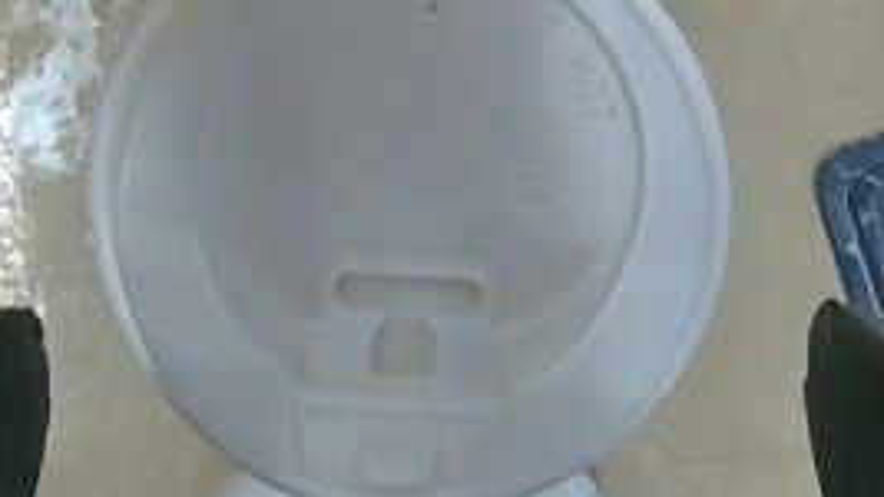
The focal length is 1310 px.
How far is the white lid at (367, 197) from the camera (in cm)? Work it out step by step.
Physical size ≈ 8.5 cm
Edges: (94, 197), (726, 197)
Size in pixels = 726 - 94 = 632 px
Depth = focal length · physical size / size in pixels = 1310 · 8.5 / 632 = 17.6 cm
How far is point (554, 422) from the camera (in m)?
0.173
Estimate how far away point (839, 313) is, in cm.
14.1
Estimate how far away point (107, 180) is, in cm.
17.3
